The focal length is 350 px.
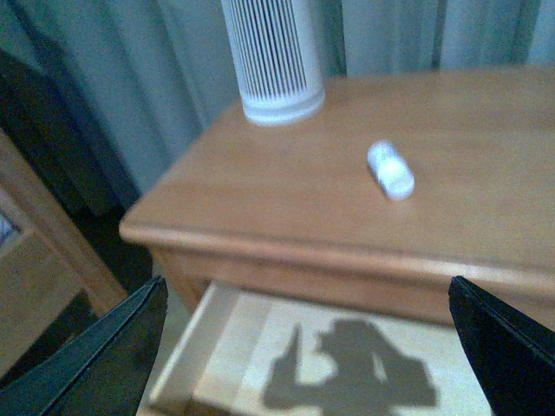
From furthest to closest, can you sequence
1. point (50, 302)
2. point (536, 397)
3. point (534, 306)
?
point (50, 302) > point (534, 306) > point (536, 397)

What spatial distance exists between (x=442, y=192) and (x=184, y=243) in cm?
25.2

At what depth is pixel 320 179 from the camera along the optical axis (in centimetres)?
37.0

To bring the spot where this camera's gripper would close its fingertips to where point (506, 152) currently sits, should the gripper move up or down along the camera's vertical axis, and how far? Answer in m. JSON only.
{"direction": "up", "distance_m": 0.082}

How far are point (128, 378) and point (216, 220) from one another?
0.28 m

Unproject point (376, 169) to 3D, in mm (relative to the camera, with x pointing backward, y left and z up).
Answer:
(-336, -96, 42)

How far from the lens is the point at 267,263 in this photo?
0.34m

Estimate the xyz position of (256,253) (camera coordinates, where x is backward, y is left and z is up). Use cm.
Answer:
(-31.7, 2.0, -3.8)

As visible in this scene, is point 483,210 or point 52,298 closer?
point 483,210

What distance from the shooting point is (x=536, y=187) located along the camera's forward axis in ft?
0.97

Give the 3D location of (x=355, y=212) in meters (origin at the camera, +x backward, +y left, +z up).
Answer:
(-0.319, -0.072, -0.001)

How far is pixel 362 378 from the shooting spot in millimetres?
360

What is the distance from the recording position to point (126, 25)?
2.383 ft

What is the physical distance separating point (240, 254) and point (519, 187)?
0.838 ft

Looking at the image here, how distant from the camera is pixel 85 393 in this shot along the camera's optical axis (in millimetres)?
64

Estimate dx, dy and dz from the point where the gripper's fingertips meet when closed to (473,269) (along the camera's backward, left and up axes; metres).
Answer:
(-0.148, -0.134, -0.019)

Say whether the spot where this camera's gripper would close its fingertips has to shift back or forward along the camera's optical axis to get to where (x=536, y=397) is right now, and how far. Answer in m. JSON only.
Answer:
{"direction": "back", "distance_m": 0.029}

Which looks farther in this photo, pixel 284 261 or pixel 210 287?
pixel 210 287

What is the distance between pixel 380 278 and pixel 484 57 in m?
0.46

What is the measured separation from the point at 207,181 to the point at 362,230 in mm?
202

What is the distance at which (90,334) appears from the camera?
7.4 centimetres

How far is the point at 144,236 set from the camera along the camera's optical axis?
0.37 m

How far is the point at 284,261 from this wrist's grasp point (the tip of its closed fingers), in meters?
0.21

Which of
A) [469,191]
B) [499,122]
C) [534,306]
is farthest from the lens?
[499,122]

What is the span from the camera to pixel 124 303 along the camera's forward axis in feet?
0.28

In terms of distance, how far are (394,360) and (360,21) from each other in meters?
0.50

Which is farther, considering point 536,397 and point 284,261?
point 284,261
